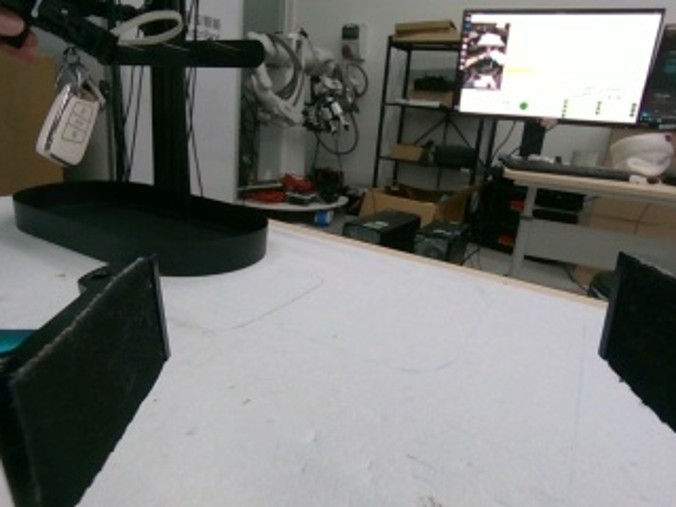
Can you see the fob? True or false? true
Give a pixel on any tray, and its distance along the optical axis in centimetres. (140, 227), 50.3 centimetres
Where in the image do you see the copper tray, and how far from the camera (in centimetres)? no copper tray in this image
